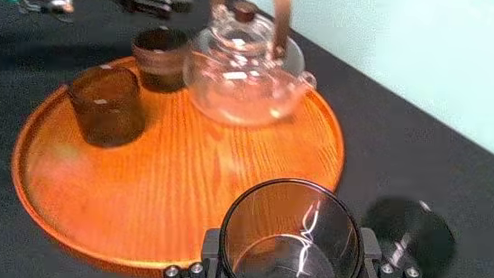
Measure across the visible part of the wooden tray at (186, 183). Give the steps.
Physical span: about 29.6 cm
Edge pixels: (11, 175), (338, 182)
Apparent span = sqrt((338 - 11)^2 + (182 - 175)^2) = 327 px
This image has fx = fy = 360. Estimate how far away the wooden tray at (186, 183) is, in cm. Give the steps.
Depth = focal length * physical span / apparent span = 360 * 29.6 / 327 = 32.6 cm
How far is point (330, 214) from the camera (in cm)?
19.1
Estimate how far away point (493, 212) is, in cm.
34.7
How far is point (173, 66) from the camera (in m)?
0.42
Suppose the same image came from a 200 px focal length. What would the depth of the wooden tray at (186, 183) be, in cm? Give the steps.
Depth = focal length * physical span / apparent span = 200 * 29.6 / 327 = 18.1 cm
